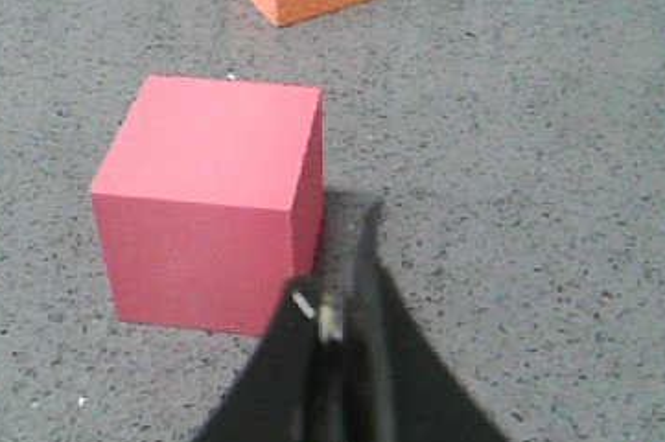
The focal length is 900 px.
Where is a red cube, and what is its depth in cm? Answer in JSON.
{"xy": [207, 190], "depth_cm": 27.0}
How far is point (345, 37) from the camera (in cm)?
44.2
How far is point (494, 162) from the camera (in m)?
0.366
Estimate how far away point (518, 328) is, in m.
0.301
